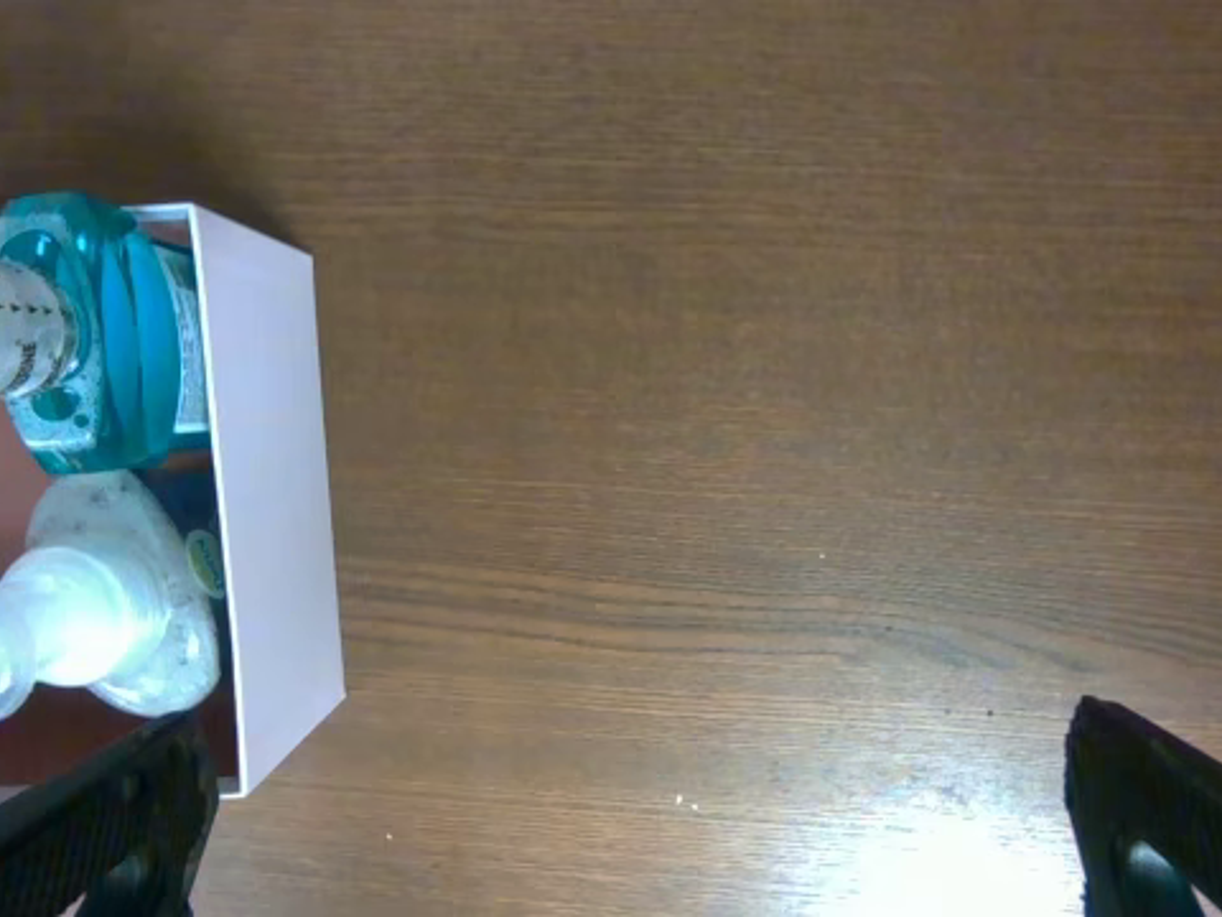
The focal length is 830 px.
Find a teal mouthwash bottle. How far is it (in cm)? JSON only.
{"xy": [52, 327], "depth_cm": 20.0}
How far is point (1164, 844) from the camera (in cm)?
7.4
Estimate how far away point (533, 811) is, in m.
0.36
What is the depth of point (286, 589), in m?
0.30
